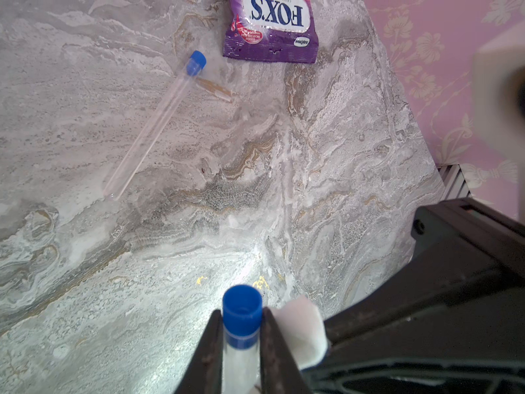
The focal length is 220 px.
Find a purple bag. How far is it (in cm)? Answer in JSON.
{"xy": [270, 34], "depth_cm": 25.2}
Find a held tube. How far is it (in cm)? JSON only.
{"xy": [241, 344], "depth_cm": 8.6}
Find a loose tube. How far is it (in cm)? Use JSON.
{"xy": [151, 129], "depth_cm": 21.4}
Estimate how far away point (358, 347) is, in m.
0.08
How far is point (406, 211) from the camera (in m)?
0.39
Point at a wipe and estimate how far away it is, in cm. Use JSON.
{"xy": [299, 330], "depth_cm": 8.0}
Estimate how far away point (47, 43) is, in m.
0.18
